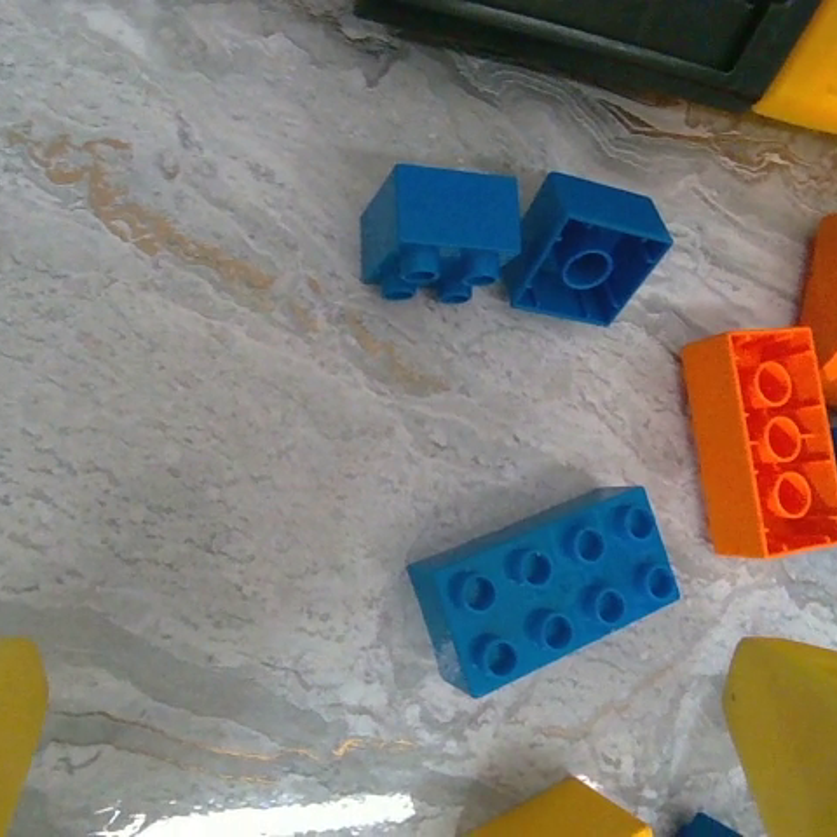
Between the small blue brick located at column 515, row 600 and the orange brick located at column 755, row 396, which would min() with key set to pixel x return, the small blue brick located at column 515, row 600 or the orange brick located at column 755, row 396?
The small blue brick
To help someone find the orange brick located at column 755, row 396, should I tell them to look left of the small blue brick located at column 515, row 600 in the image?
No
